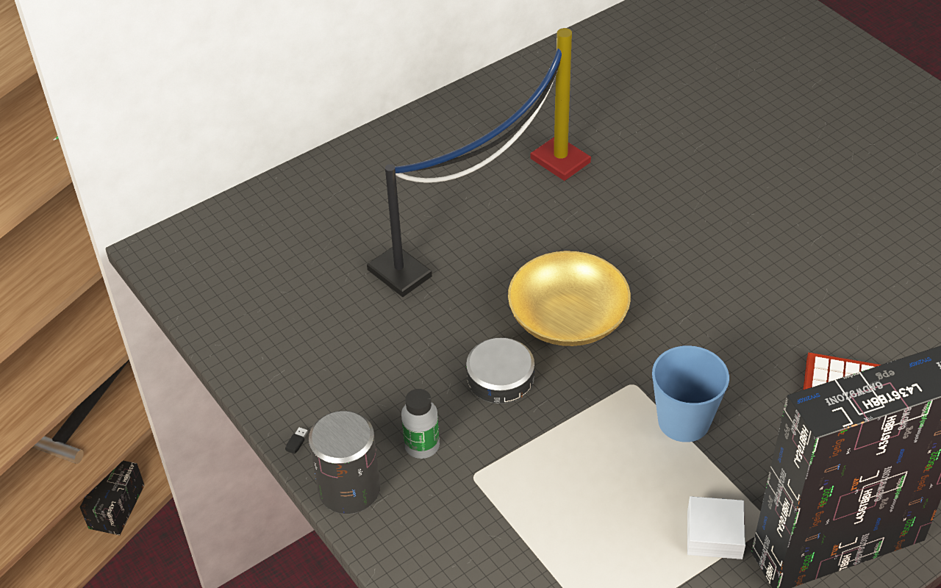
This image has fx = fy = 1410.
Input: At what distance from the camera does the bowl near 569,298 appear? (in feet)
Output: around 6.1 ft
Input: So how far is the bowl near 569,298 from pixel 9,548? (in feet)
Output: around 3.9 ft
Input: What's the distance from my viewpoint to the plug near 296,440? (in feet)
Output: around 5.6 ft
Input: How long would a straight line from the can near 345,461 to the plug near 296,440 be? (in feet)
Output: around 0.5 ft
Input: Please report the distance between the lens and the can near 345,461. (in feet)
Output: around 5.2 ft
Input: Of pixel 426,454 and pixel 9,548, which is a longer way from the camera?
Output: pixel 9,548
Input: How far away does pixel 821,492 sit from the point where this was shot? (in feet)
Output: around 4.7 ft
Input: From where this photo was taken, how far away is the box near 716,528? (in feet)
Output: around 5.2 ft
